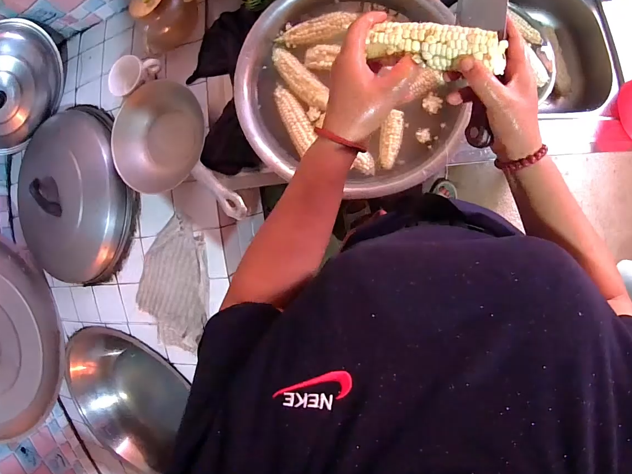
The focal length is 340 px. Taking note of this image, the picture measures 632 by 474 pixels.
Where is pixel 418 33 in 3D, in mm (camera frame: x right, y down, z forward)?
(96, -195, 275)

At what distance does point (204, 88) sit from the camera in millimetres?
619

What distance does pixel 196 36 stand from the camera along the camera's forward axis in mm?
615

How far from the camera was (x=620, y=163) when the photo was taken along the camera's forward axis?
114.9cm

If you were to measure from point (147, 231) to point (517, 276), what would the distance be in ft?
2.263

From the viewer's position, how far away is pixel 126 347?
2.791 feet

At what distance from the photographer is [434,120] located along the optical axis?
0.501 metres

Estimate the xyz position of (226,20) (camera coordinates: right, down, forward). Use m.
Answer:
(-0.192, -0.437, 0.581)

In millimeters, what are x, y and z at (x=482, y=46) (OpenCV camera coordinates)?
(146, -168, 242)

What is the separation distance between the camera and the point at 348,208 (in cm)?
133.5

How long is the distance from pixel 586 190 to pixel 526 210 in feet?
4.475

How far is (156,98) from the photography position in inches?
22.61

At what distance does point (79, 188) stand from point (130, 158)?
152 mm

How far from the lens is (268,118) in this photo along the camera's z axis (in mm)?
528

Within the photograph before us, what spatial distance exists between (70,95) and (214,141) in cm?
47.2

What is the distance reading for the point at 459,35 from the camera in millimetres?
252

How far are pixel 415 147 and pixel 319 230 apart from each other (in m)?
0.267

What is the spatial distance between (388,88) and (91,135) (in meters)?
0.653
